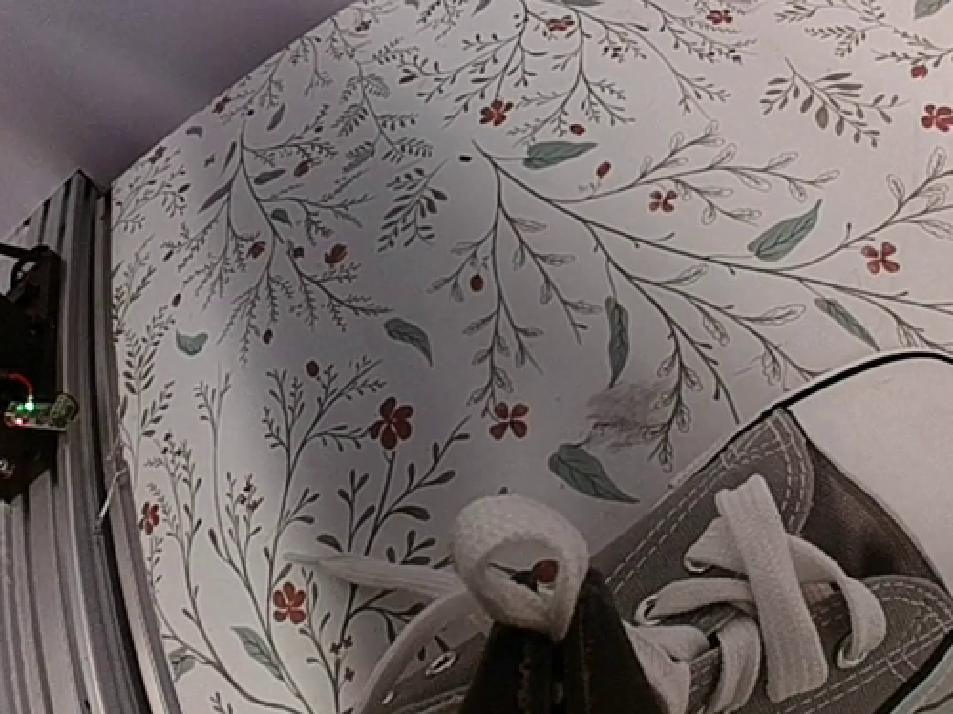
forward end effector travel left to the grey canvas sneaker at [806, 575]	1.1 cm.
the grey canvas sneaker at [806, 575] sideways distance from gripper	4.9 cm to the right.
